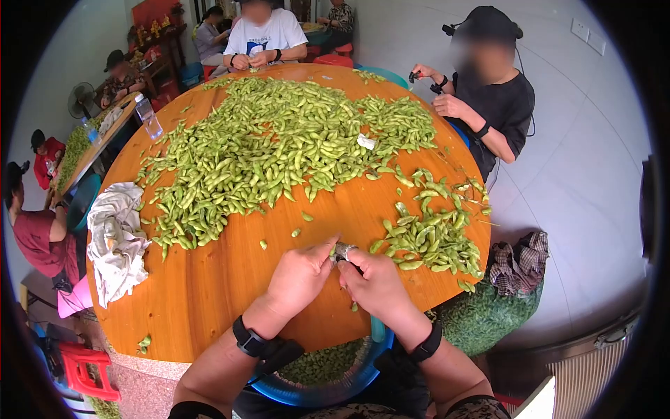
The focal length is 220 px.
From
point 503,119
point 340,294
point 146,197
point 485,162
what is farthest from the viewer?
point 485,162

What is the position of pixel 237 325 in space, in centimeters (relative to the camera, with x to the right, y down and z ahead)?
(-12.7, 15.8, 24.1)

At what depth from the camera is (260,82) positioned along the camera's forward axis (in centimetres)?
68.3

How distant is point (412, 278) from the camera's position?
35.2 cm

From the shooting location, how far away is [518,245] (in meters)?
0.702

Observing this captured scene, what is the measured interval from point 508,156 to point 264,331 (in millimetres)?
890

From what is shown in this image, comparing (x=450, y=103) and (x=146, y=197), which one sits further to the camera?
(x=450, y=103)

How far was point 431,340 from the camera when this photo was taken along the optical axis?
0.719ft

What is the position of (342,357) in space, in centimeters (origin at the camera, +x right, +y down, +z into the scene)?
(3.2, 40.6, 48.5)

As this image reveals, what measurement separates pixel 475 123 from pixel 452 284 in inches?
22.00

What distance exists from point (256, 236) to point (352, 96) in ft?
1.950

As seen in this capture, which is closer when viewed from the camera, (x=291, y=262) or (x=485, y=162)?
(x=291, y=262)

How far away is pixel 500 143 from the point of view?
56.2 cm

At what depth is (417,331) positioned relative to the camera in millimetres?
223

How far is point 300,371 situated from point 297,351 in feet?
0.969

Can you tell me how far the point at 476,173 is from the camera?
523 mm

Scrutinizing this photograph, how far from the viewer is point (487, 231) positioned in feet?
1.367

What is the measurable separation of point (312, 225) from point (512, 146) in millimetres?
753

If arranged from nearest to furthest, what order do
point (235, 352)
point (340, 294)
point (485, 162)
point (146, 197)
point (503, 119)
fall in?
1. point (235, 352)
2. point (340, 294)
3. point (146, 197)
4. point (503, 119)
5. point (485, 162)

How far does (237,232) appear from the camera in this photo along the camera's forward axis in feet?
1.260

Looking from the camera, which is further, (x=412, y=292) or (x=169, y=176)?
(x=169, y=176)

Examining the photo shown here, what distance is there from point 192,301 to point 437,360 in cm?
40.2

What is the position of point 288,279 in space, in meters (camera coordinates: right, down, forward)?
(-0.055, 0.090, 0.262)
